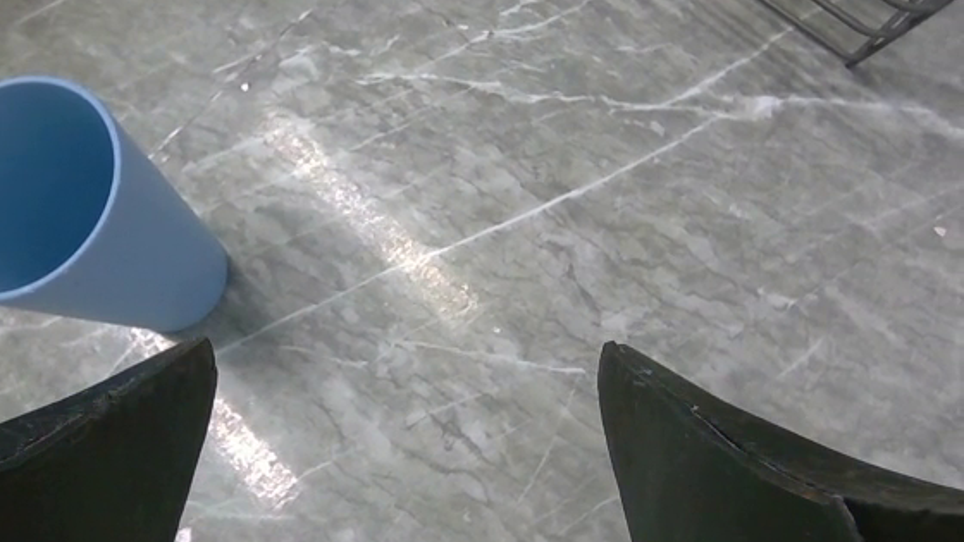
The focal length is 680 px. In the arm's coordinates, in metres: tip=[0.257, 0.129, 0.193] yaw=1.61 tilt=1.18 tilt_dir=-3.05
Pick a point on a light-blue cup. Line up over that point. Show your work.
Light-blue cup: pixel (31, 209)
Where the gripper would land: (467, 426)
Gap right in the picture ≈ -0.184 m
Gap up in the picture ≈ 0.088 m
Picture right, in the arm's axes = (cos(yaw), sin(yaw)) = (cos(1.61), sin(1.61)) = (-0.039, 0.999)
Picture up, in the arm's axes = (-sin(yaw), cos(yaw)) = (-0.999, -0.039)
Move = gap right * picture right + gap up * picture up = -0.184 * (-0.039, 0.999) + 0.088 * (-0.999, -0.039) = (-0.081, -0.187) m
Goal = tip + move = (0.257, 0.129) + (-0.081, -0.187) = (0.176, -0.058) m
Distance to move = sqrt((-0.081)^2 + (-0.187)^2) = 0.204 m
Lined up before the move (within 0.02 m)? 0.204 >= 0.02, so no
